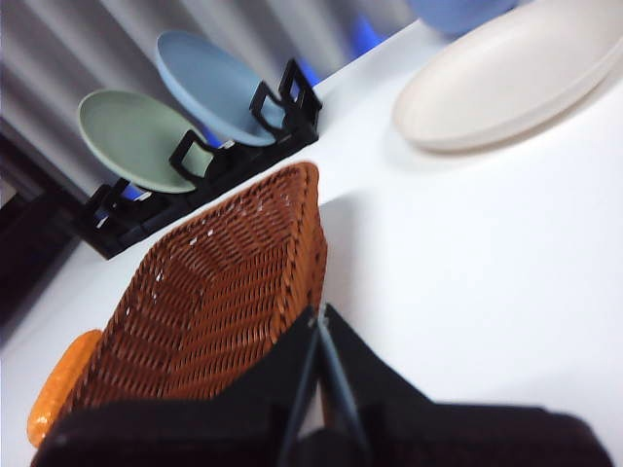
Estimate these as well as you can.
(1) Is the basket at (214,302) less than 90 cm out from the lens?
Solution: Yes
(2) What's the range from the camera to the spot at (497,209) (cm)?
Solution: 30.0 cm
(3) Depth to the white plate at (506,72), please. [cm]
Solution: 41.7 cm
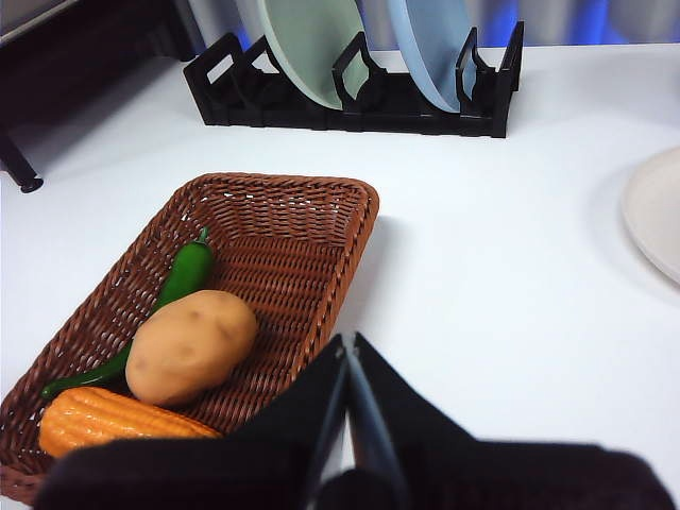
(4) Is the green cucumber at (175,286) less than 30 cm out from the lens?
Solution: No
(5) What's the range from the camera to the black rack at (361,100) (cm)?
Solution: 60.4 cm
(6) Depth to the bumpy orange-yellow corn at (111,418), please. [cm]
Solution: 28.2 cm
